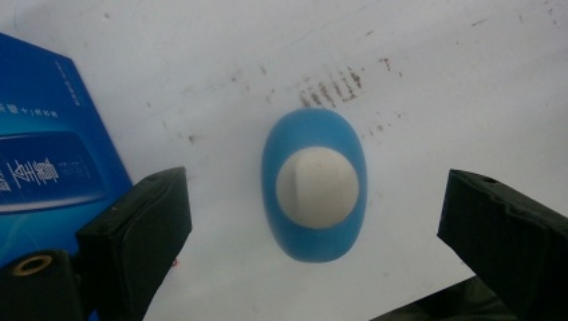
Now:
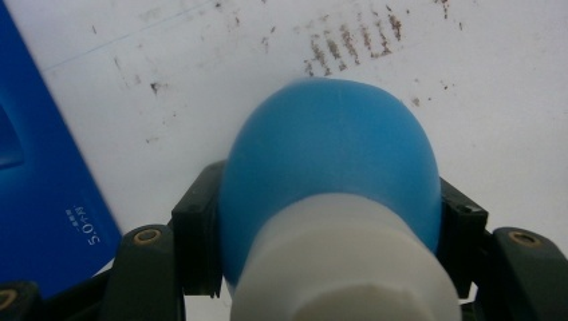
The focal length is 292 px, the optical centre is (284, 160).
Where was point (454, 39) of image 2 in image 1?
[398, 83]
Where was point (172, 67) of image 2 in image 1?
[203, 124]
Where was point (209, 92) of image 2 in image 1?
[231, 138]
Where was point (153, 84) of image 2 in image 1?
[190, 137]
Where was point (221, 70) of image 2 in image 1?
[239, 122]
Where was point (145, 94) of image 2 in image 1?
[184, 144]
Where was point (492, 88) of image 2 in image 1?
[432, 112]
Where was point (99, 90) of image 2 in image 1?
[152, 145]
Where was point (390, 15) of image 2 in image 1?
[351, 72]
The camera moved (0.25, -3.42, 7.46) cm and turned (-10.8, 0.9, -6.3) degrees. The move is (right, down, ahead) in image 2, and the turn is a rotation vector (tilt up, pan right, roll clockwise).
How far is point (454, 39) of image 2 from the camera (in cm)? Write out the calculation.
In image 1: (398, 83)
Lens distortion: small
With the camera's turn undone = (398, 83) rotated by (10.8, -0.9, 6.3) degrees = (412, 35)
Shift in x = 412 - 454 = -42 px
Pixels from centre = 412 - 284 = 128 px
Depth = (focal length · move right - pixels from centre · move ahead) / shift = (292 · 0.25 - 128 · 7.46) / (-42) = (73 - 954.88) / (-42) = -881.88 / (-42) = 21.0 cm
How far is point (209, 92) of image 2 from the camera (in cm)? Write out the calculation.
In image 1: (231, 138)
Lens distortion: small
With the camera's turn undone = (231, 138) rotated by (10.8, -0.9, 6.3) degrees = (230, 75)
Shift in x = 230 - 209 = 21 px
Pixels from centre = 230 - 284 = -54 px
Depth = (focal length · move right - pixels from centre · move ahead) / shift = (292 · 0.25 - (-54) · 7.46) / 21 = (73 - (-402.84)) / 21 = 475.84 / 21 = 22.7 cm
